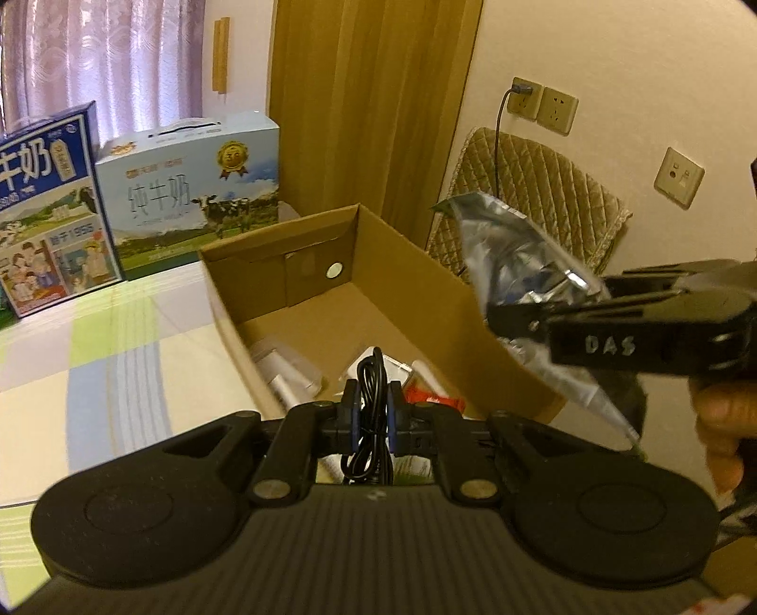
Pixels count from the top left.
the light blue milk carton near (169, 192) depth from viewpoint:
42 cm.
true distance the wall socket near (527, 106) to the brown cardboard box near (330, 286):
59 cm.
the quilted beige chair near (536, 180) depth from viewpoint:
65 cm.
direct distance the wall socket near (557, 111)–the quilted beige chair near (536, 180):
17 cm.
